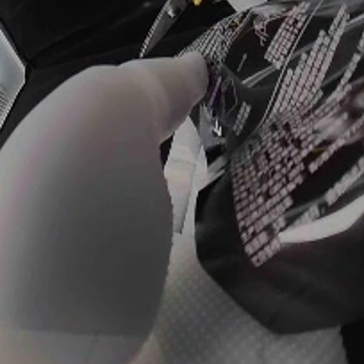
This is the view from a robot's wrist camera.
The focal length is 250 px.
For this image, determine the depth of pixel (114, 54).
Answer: 111.3 centimeters.
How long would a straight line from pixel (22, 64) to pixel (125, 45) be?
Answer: 77.6 centimeters.
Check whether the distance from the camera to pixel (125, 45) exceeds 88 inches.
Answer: No.
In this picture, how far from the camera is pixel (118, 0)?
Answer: 110.0 centimeters.
